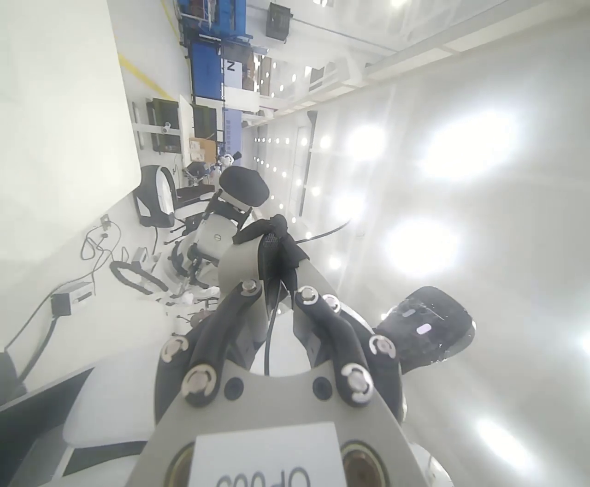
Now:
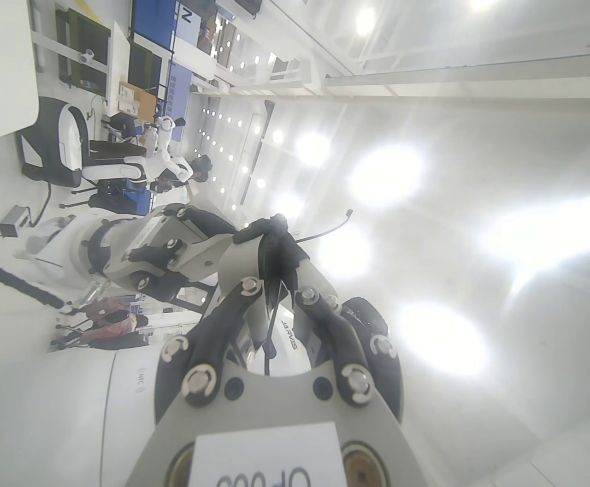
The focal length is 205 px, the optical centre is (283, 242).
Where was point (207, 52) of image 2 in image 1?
[251, 89]
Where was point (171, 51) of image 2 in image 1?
[223, 100]
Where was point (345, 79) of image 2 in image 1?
[388, 59]
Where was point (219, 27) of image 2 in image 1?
[257, 64]
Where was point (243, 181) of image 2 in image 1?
[299, 194]
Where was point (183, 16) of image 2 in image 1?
[228, 68]
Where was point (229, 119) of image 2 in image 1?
[278, 140]
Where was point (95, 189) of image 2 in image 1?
[184, 226]
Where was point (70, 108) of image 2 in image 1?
[161, 168]
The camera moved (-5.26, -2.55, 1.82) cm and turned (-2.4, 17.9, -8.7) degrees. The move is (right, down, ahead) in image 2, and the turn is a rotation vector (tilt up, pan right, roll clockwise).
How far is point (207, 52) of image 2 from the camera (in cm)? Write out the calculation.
In image 1: (251, 89)
Lens distortion: small
Without the rotation = (251, 89) rotated by (2.4, -17.9, 8.7) degrees = (206, 52)
Parallax in x = 206 − 207 = -1 px, too small to triangulate
Depth by eye ≈ 520.4 cm
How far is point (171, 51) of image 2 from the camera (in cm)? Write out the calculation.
In image 1: (223, 100)
Lens distortion: small
Without the rotation = (223, 100) rotated by (2.4, -17.9, 8.7) degrees = (169, 51)
Parallax in x = 169 − 171 = -2 px, too small to triangulate
Depth by eye ≈ 439.2 cm
